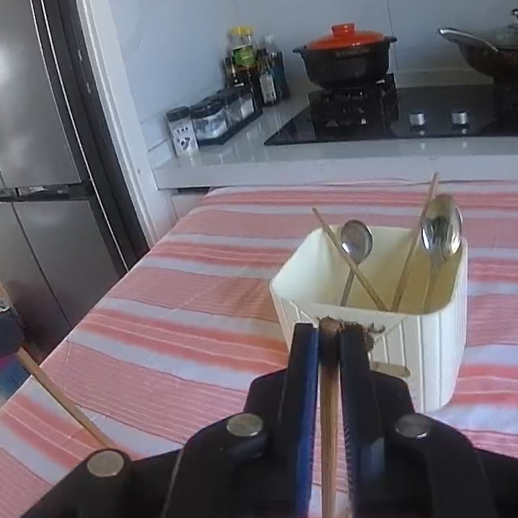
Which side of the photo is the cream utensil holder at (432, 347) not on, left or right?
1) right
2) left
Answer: 2
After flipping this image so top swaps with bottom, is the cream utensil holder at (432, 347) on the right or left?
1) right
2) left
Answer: 1
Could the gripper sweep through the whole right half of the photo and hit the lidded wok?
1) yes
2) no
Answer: 1
